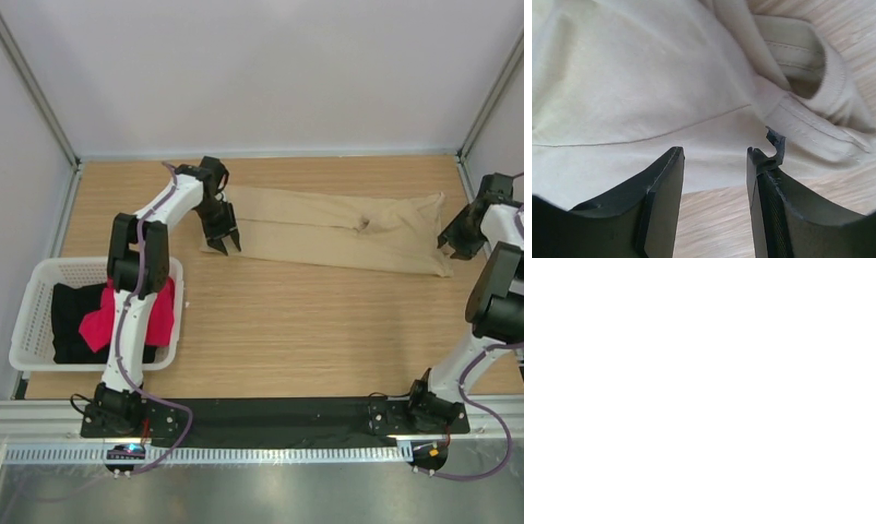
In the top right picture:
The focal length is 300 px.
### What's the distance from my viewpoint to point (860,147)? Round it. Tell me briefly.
Point (860,147) appears at a camera distance of 6in.

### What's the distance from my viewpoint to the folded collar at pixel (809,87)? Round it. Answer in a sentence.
The distance between the lens and the folded collar at pixel (809,87) is 6in.

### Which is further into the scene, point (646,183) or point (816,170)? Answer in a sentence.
As for point (646,183) and point (816,170), the farther away is point (816,170).

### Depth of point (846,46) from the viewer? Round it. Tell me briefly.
The z-distance from the camera to point (846,46) is 6in.

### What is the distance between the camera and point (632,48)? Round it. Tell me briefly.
The z-distance from the camera to point (632,48) is 7in.

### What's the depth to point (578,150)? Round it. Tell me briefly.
The scene depth at point (578,150) is 9in.

